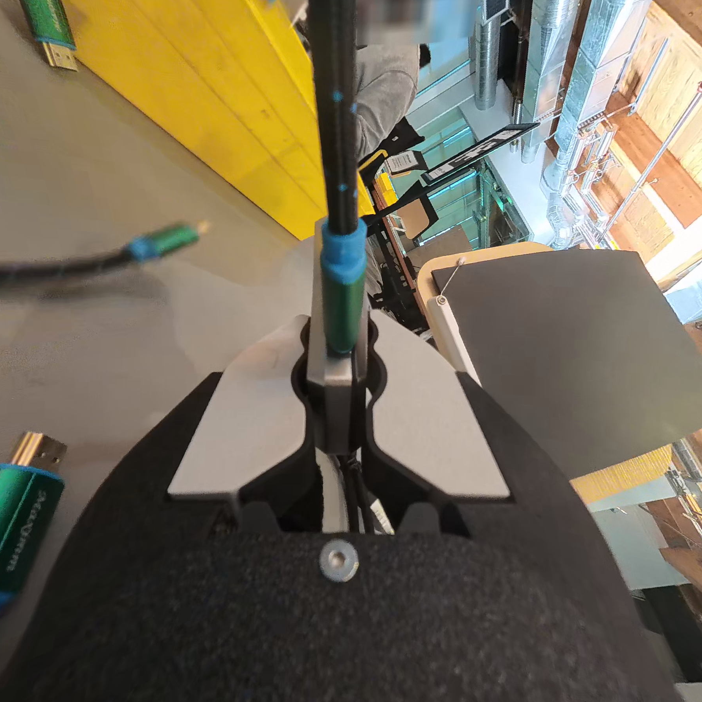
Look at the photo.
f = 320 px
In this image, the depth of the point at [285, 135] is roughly 25 cm.
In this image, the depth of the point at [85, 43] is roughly 17 cm.
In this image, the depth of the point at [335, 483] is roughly 27 cm.
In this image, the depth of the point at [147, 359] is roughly 15 cm.
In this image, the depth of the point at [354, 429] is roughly 10 cm.
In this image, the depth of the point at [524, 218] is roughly 491 cm.
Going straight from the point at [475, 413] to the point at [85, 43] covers 28 cm.
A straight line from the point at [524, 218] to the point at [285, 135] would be 570 cm long.
